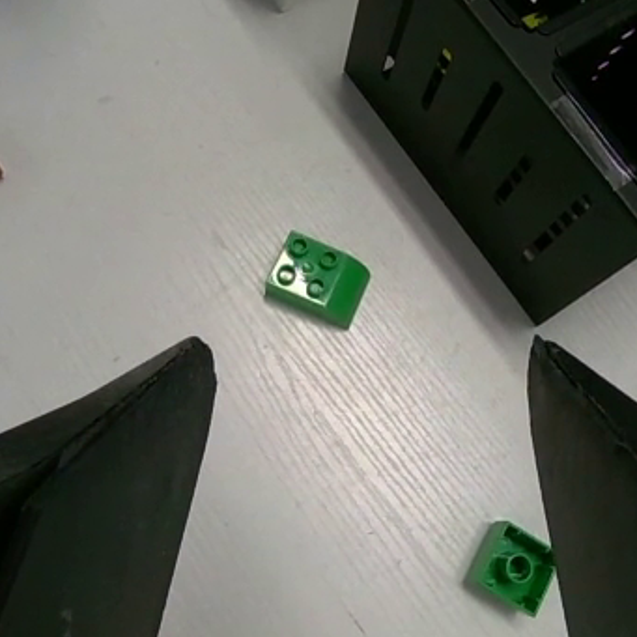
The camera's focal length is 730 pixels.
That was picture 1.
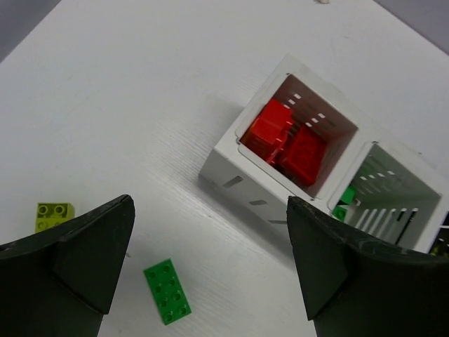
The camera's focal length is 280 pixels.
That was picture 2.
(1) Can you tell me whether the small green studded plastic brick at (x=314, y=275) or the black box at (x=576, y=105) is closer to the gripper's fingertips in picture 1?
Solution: black box
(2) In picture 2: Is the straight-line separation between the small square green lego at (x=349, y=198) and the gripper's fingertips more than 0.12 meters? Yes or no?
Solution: Yes
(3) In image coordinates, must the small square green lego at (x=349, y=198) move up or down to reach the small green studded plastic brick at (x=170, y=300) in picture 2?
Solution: down
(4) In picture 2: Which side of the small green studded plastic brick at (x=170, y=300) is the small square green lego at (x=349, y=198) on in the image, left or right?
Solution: right
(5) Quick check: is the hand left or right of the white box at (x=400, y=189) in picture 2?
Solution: left
